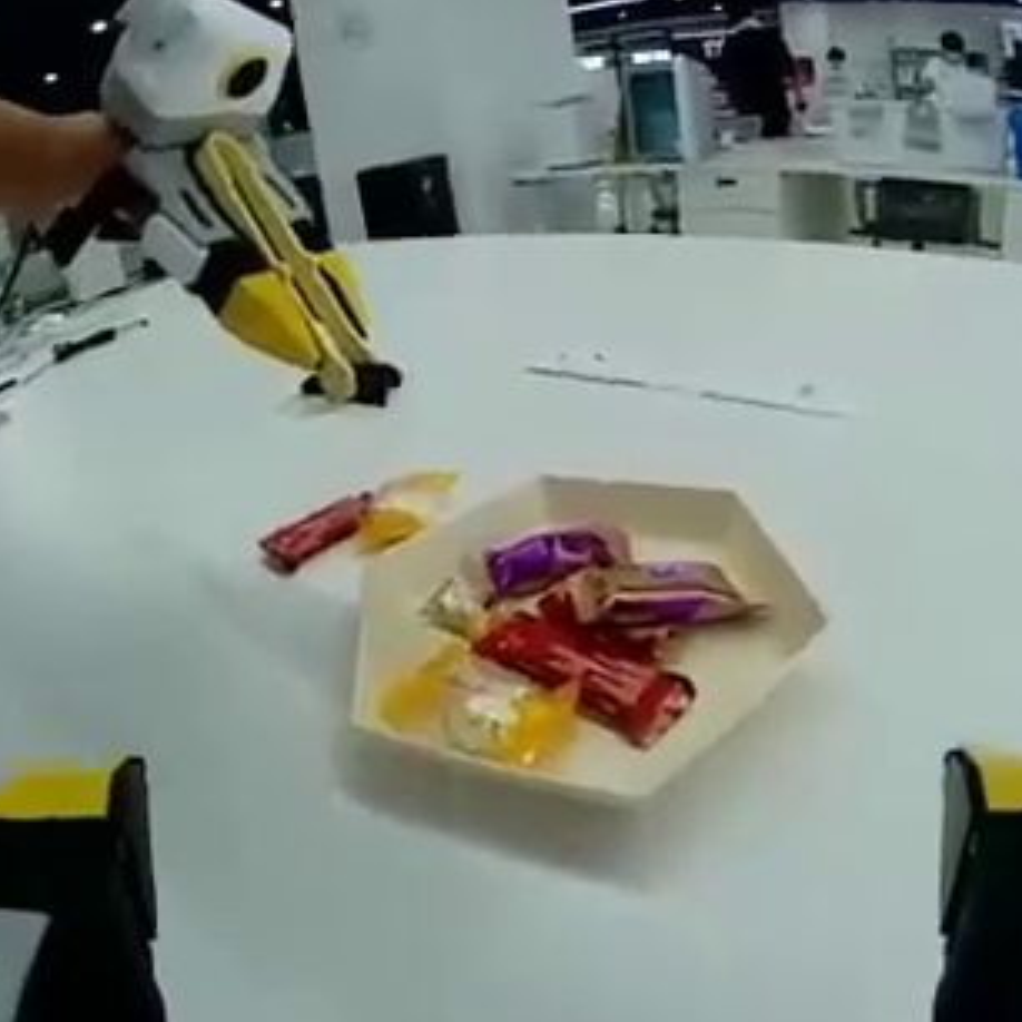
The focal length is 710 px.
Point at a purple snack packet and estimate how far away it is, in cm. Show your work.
Location: (536, 562)
Endpoints: (484, 578), (618, 535)
Size in pixels = sqrt((618 - 484)^2 + (578 - 535)^2) = 141 px
True size ≈ 7.1 cm
Distance from the camera = focal length * true size / size in pixels = 710 * 7.1 / 141 = 35.8 cm
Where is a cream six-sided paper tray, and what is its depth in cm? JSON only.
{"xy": [736, 662], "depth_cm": 29.2}
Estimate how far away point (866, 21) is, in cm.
521.6
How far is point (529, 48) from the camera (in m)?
3.044
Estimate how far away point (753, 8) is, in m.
5.252
